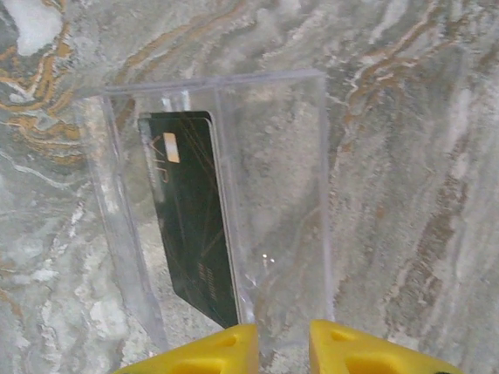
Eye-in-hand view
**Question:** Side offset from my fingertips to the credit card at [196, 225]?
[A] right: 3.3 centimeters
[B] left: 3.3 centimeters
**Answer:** B

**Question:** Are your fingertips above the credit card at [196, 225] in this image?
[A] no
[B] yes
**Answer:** A

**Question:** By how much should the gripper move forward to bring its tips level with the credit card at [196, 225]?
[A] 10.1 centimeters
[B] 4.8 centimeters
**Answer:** B

